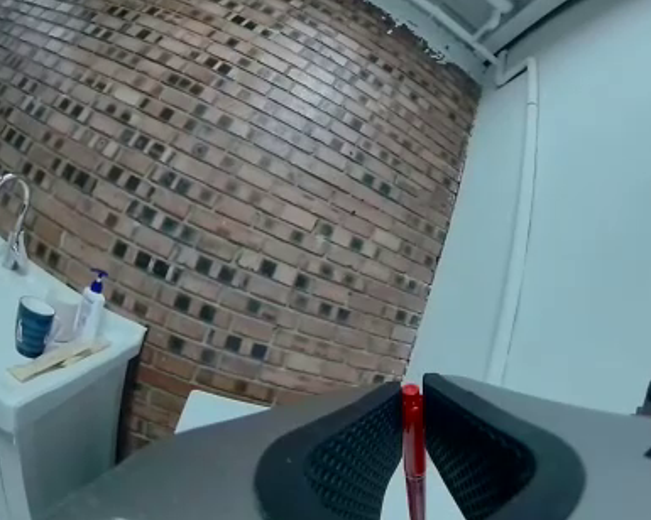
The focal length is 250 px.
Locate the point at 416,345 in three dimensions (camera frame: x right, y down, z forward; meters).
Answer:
(0.319, 0.318, 0.861)

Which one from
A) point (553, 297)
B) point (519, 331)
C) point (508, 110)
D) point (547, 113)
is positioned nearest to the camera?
point (553, 297)

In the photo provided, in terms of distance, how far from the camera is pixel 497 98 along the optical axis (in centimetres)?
91.7

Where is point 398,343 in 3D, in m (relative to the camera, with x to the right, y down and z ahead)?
(0.250, 0.306, 0.870)

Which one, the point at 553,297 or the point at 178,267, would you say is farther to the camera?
the point at 178,267

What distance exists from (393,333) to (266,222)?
0.566 metres

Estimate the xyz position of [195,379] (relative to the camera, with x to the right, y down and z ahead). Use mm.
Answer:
(-394, 337, 718)

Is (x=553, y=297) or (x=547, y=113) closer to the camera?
(x=553, y=297)

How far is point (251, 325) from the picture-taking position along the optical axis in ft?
2.530

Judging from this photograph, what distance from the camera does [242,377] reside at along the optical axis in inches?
29.52

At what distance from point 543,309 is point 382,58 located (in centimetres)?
117.4

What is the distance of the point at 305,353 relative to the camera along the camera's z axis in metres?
0.798

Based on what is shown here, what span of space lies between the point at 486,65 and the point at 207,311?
6.209 ft

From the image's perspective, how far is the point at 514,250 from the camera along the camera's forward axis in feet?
1.822

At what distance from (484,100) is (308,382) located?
153.1 centimetres

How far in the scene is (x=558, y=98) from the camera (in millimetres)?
552

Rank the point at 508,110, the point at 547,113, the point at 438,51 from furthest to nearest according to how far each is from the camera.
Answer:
the point at 438,51
the point at 508,110
the point at 547,113

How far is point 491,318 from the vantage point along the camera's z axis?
59.0 cm

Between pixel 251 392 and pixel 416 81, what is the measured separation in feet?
4.548

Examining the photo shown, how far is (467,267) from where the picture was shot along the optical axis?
0.759 metres

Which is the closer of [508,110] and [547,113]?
[547,113]

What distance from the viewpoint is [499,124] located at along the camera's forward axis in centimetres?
84.5

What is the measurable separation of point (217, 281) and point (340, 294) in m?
0.374
